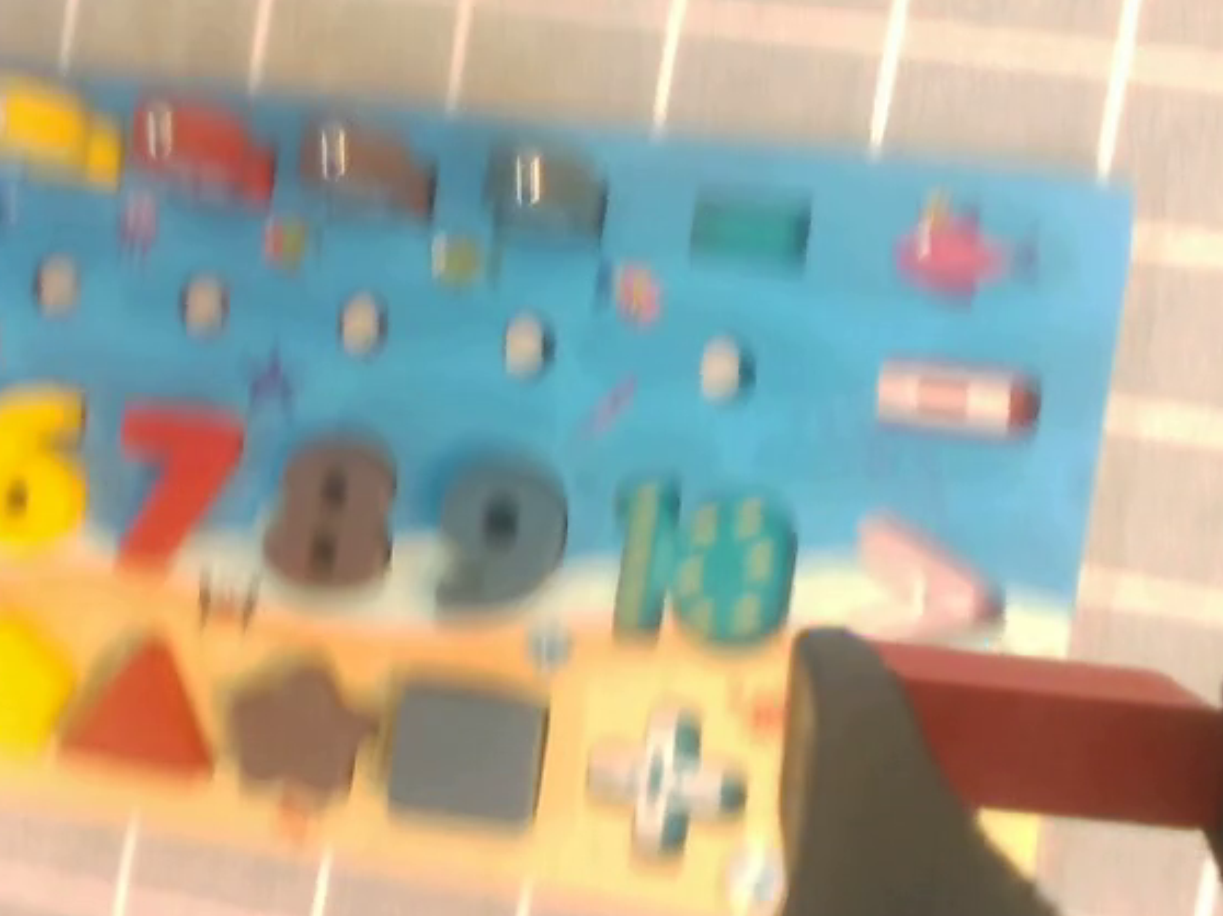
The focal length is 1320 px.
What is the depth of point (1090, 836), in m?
0.292
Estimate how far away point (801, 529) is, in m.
0.300
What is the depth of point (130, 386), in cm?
32.4
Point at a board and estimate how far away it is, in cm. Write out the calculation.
Position in the image: (608, 437)
Edge pixels: (421, 876), (499, 124)
Size in the image = sqrt((499 - 421)^2 + (876 - 124)^2) = 756 px
Physical size ≈ 17.9 cm
Distance from the camera = focal length * physical size / size in the image = 1320 * 17.9 / 756 = 31.3 cm
